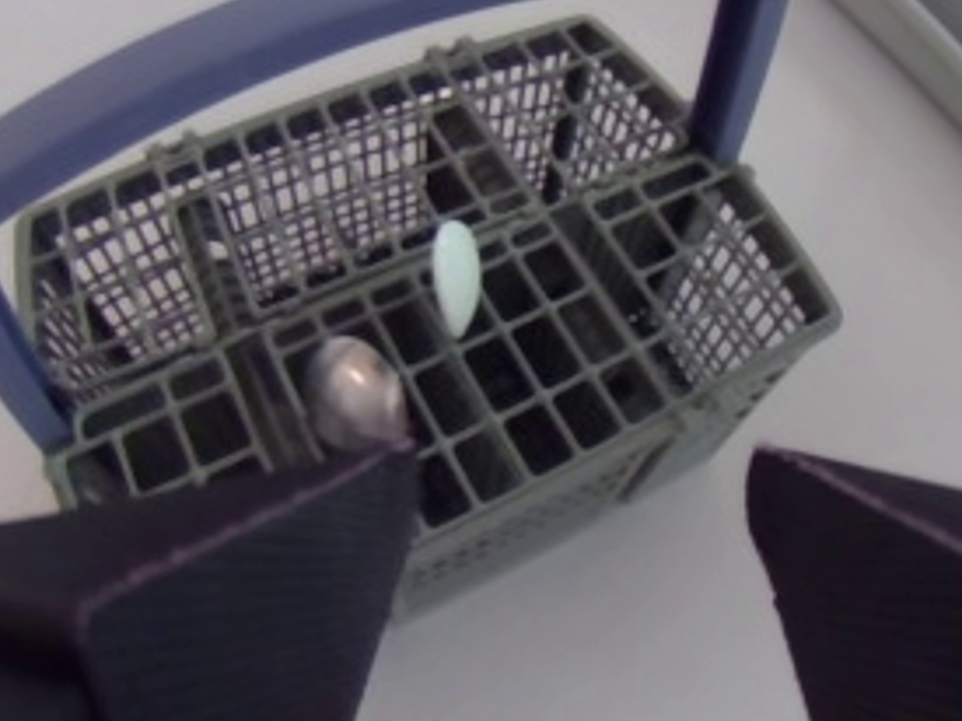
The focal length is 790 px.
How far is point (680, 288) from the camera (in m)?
0.24
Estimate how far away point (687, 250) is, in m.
0.23
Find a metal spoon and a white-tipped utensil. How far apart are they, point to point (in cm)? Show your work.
Metal spoon: at (355, 393), depth ≈ 17.2 cm
White-tipped utensil: at (449, 271), depth ≈ 18.6 cm
Difference in the image plane ≈ 3.4 cm
Depth difference = 18.6 - 17.2 = 1.4 cm
Straight-line distance = √(difference in the image plane² + depth difference²) = √(3.4² + 1.4²) = 3.7 cm
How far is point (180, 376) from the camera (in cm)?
18.6
